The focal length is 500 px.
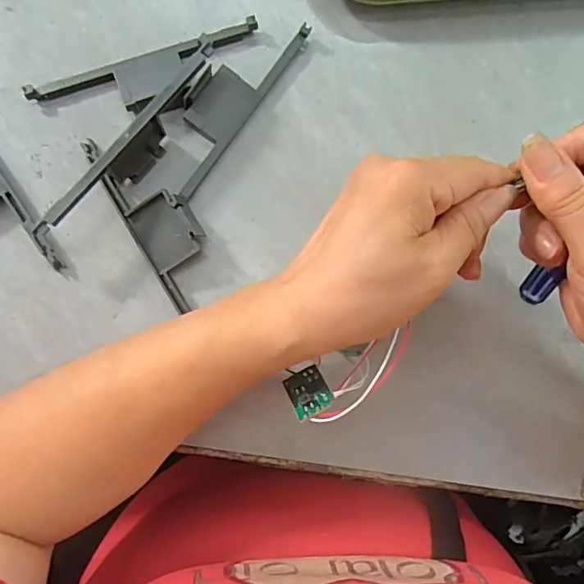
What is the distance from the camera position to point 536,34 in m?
0.324

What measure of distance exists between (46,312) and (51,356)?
2.5cm

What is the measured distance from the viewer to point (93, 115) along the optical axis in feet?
0.975

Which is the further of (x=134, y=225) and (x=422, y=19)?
(x=422, y=19)

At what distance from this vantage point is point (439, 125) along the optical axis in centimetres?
31.5

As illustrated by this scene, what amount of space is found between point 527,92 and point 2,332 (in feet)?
1.142

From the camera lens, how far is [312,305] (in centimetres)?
20.9

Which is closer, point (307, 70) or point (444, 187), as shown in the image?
point (444, 187)

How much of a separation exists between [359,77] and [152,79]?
126 mm

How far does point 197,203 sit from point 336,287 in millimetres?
130

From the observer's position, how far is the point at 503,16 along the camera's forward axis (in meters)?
0.323

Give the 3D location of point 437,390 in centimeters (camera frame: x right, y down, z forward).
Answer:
(8.7, 5.8, 30.0)

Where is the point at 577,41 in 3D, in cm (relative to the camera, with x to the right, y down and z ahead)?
(18.5, -16.2, 32.7)

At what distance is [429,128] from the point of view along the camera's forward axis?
0.315 metres

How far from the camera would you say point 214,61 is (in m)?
0.301

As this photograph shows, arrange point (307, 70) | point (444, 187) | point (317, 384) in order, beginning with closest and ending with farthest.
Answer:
point (444, 187), point (317, 384), point (307, 70)

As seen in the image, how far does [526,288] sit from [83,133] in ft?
0.884

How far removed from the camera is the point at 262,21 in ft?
1.026

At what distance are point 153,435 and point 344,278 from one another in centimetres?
11.2

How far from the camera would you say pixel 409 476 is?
29.6cm

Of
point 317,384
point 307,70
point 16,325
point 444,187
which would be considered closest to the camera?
point 444,187

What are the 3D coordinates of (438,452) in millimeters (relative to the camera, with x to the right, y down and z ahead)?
(86, 94, 297)

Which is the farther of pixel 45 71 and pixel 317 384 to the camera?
pixel 45 71
